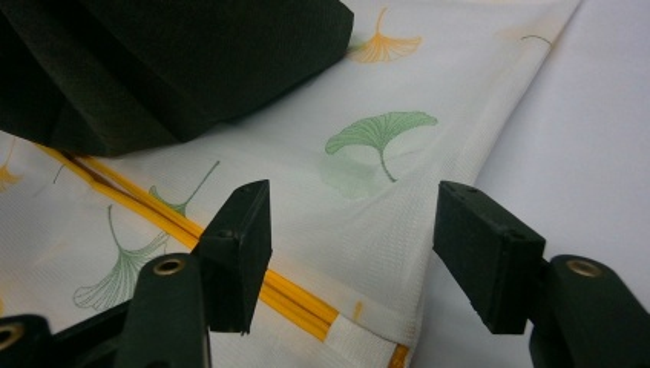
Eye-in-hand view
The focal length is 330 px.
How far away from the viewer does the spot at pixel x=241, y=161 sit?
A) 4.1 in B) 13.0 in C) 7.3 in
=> C
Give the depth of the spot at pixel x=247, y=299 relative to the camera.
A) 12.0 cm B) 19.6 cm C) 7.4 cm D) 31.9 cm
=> C
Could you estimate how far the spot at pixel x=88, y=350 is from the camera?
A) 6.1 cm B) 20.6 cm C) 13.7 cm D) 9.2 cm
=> A
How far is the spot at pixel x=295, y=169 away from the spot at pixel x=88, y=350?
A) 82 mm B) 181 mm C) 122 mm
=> C
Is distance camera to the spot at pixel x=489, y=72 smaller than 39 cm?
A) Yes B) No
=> A
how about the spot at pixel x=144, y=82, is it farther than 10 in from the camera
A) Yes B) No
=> B
